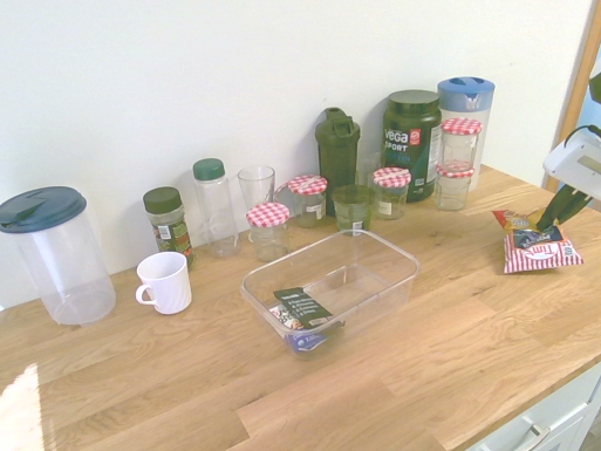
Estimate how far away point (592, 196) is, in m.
0.824
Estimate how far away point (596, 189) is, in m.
0.806
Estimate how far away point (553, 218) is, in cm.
85.0
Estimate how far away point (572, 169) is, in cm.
77.6
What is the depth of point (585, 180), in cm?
79.3
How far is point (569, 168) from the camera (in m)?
0.774
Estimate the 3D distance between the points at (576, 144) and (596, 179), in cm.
9.0
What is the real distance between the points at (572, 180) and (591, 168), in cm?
3.3
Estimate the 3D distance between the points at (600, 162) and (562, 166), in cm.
6.5
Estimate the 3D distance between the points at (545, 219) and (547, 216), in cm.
0.8
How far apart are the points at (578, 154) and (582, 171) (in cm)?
3.9
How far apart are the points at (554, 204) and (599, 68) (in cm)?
25.0
